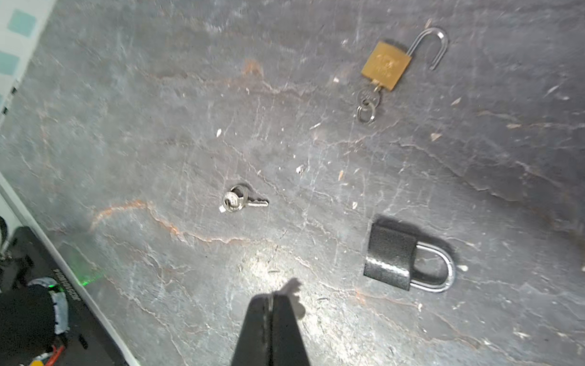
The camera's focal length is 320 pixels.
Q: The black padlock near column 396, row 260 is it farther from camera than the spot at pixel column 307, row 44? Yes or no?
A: No.
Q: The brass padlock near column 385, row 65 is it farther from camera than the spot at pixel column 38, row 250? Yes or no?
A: No.
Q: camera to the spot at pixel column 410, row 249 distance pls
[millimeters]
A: 208 mm.
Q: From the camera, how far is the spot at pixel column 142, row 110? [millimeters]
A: 304 mm.
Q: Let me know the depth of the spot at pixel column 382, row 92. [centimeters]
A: 22.5 cm.
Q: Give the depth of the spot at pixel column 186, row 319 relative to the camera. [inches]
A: 11.0 in.
